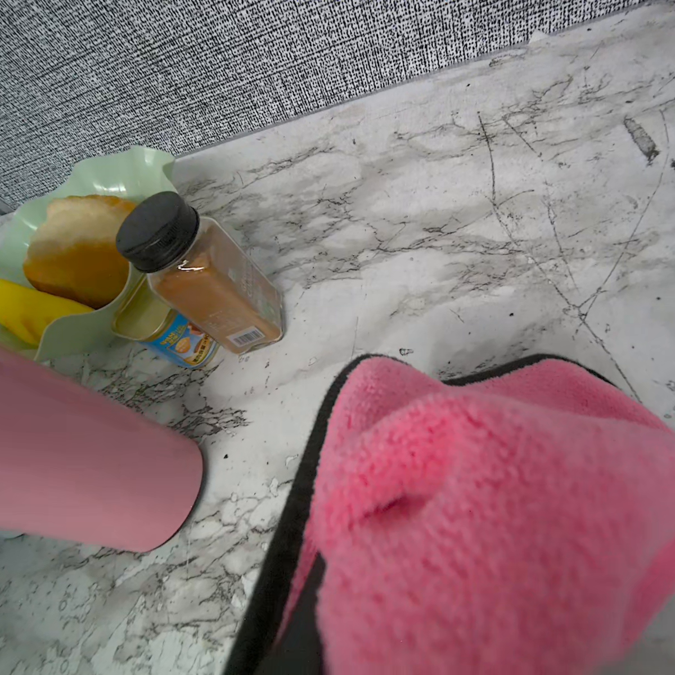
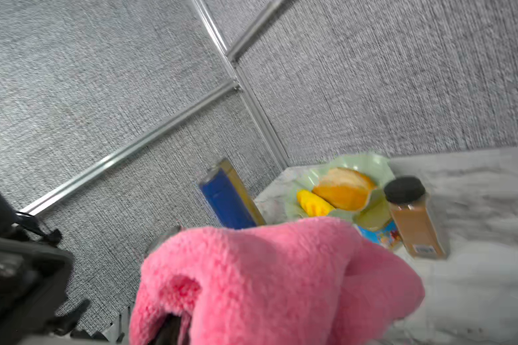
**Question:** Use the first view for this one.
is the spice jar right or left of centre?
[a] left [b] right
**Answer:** a

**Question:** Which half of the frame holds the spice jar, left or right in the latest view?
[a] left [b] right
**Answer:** b

